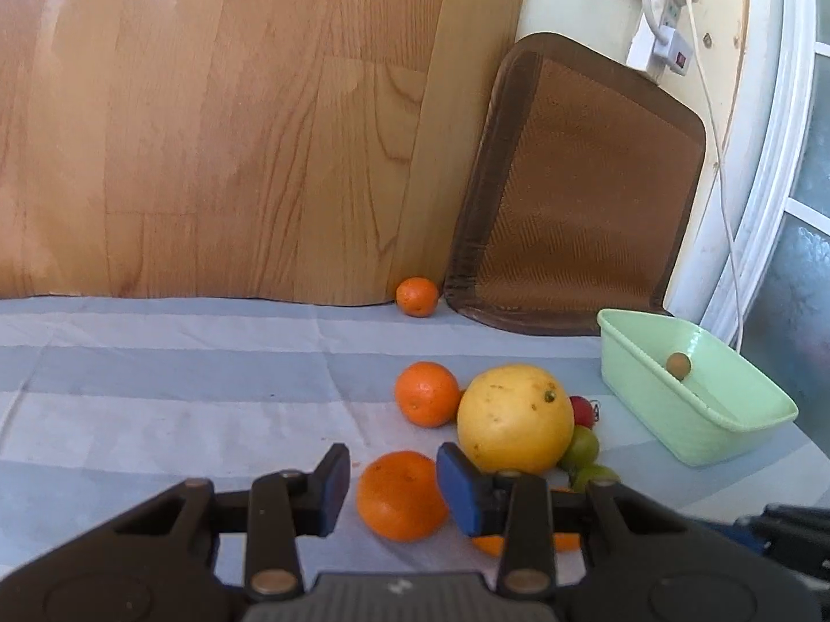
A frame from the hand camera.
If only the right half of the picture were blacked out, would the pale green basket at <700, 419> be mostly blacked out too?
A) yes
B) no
A
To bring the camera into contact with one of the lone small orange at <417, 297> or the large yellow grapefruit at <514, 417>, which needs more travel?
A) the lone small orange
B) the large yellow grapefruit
A
